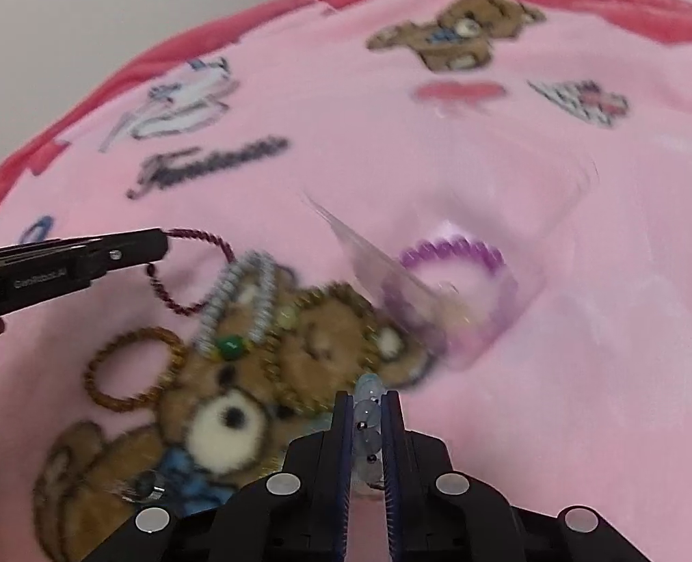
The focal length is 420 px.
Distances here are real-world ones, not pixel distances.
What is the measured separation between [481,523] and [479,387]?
109 mm

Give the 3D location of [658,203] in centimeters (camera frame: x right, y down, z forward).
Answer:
(19.0, -5.0, 20.2)

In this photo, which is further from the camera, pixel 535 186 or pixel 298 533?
pixel 535 186

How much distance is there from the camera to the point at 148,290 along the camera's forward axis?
0.859 feet

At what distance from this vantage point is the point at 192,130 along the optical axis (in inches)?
15.63

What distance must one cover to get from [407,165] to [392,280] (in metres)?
0.100

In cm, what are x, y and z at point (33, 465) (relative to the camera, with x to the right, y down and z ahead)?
(-18.6, 10.5, 17.9)

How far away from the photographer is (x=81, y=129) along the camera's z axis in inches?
21.17

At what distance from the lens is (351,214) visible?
0.262 m

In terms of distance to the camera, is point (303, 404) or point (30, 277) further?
point (303, 404)

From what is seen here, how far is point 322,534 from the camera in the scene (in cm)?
6.7

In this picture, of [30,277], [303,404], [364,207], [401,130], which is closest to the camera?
[30,277]

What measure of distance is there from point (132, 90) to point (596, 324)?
697 millimetres

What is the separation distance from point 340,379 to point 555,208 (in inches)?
6.19

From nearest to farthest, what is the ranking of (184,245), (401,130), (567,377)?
(567,377) < (184,245) < (401,130)

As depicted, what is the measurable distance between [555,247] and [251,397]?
17.3 centimetres

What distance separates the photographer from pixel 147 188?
0.355m

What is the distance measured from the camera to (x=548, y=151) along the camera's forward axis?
10.25 inches

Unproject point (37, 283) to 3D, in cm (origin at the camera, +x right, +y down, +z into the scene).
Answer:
(-12.3, -0.1, 13.5)

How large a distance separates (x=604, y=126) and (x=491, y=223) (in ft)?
0.519

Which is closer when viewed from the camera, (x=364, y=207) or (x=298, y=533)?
(x=298, y=533)

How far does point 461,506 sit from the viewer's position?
0.224ft

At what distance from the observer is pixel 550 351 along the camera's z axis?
167mm
